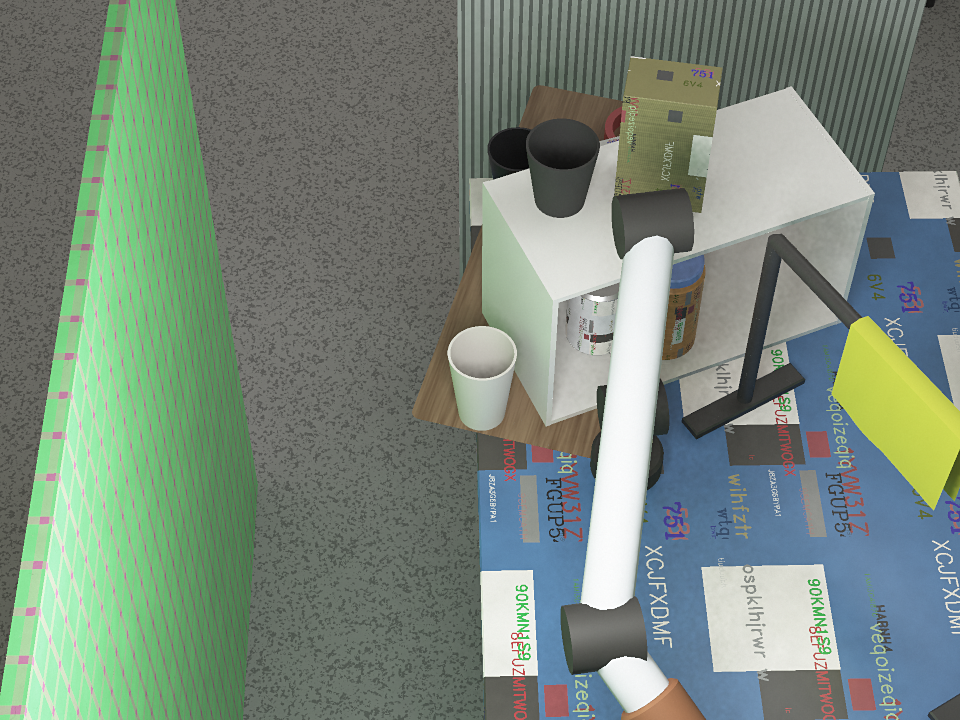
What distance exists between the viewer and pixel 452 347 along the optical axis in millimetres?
2022

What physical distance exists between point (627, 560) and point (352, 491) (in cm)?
132.7

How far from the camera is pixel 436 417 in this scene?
2.096 metres

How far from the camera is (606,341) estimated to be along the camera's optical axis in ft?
6.958

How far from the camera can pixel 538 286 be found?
1939 mm

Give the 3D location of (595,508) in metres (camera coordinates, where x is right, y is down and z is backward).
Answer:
(0.108, 0.139, -1.649)

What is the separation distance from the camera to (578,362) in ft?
7.017

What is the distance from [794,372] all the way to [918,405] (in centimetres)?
38.1

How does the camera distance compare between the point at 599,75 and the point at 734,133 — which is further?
the point at 599,75

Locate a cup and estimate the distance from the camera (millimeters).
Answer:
(561, 165), 1995 millimeters

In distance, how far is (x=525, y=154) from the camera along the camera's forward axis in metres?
2.306

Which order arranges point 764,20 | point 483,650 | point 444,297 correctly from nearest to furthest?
1. point 483,650
2. point 764,20
3. point 444,297

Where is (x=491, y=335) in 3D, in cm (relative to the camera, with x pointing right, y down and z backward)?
(1.3, -2.8, -204.1)

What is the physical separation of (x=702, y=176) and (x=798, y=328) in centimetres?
32.1

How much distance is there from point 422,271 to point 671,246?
1514mm

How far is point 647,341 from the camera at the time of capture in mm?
1680

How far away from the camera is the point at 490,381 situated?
199.2 cm

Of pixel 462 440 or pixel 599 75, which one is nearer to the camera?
pixel 599 75
